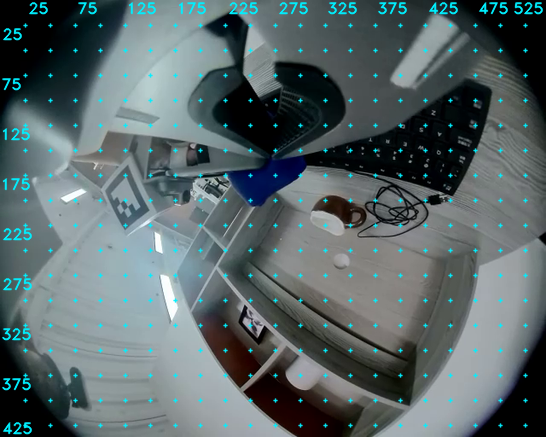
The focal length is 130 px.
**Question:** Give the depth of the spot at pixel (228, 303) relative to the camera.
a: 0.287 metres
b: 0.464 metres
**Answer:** b

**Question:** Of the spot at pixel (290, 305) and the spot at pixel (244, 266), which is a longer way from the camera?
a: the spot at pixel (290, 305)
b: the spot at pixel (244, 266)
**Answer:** b

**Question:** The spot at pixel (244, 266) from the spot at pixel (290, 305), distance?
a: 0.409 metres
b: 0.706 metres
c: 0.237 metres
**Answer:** c

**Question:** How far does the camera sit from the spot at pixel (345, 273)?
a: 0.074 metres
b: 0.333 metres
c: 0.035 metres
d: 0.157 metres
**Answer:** b

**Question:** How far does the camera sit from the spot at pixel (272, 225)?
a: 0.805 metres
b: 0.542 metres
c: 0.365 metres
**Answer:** b

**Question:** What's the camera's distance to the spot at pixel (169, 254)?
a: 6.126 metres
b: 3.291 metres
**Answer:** b

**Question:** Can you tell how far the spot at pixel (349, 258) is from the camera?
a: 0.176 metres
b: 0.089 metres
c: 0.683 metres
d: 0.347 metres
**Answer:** d

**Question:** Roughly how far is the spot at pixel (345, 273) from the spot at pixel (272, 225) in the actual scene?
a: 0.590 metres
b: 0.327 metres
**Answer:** b

